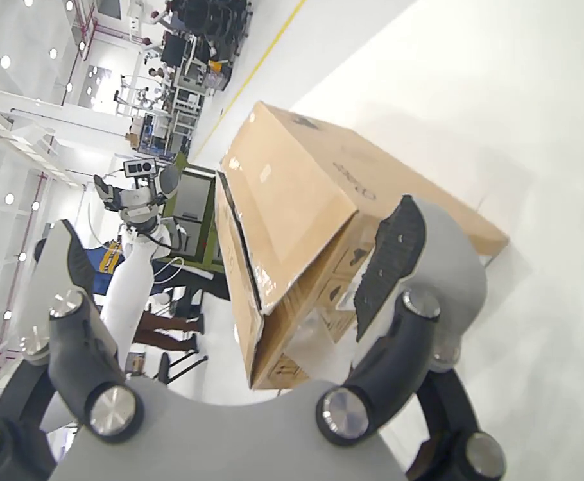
[INFO] pixel (150, 212) → the box @ (291, 208) length (cm): 35.5
[INFO] the box @ (291, 208) z-depth (cm): 29.2
[INFO] camera range to pixel (174, 59) (cm): 402.2
[INFO] pixel (244, 201) z-depth (cm): 37.7
[INFO] pixel (273, 92) range from camera (cm): 275.3
